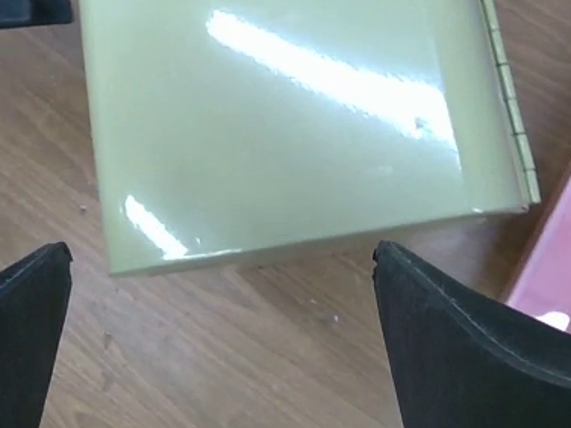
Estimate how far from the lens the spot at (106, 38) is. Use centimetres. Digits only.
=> 22.1
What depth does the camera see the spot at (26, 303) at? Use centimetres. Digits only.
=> 11.6
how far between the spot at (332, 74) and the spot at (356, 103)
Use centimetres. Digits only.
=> 1.3
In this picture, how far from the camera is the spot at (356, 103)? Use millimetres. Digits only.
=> 189
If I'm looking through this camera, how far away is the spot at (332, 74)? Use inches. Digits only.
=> 7.6
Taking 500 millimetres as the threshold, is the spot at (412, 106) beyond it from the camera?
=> no
